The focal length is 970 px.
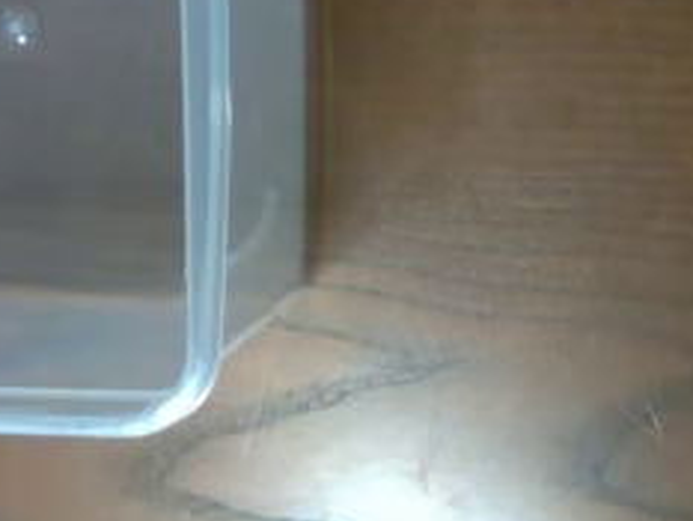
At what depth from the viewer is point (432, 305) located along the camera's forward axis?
0.962 ft

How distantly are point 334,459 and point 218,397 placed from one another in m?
0.041

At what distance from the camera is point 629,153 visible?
27.2cm

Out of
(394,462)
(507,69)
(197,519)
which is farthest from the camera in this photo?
(197,519)

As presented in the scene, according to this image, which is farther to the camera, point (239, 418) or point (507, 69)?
point (239, 418)

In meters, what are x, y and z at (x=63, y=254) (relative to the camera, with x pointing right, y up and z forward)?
(-0.084, 0.001, 0.322)

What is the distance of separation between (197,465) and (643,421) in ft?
0.466

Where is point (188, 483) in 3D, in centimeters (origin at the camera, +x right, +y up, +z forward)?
(-4.9, -7.2, 32.2)

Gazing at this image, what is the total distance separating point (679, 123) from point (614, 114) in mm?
19

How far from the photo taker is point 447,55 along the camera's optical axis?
0.284m

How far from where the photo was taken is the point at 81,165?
1.039 feet

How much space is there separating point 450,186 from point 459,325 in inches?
1.65

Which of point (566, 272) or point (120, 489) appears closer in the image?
point (566, 272)

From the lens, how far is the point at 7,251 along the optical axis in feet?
1.073

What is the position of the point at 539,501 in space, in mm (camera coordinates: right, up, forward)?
(60, -75, 291)

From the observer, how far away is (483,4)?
0.915 ft

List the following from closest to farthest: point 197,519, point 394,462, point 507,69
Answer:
point 507,69, point 394,462, point 197,519

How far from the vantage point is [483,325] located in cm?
29.0

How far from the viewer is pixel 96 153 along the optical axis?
12.40 inches

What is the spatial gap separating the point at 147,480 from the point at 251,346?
0.189 feet

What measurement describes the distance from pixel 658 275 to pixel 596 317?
0.022m

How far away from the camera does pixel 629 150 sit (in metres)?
0.272

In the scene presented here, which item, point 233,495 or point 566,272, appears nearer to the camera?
point 566,272
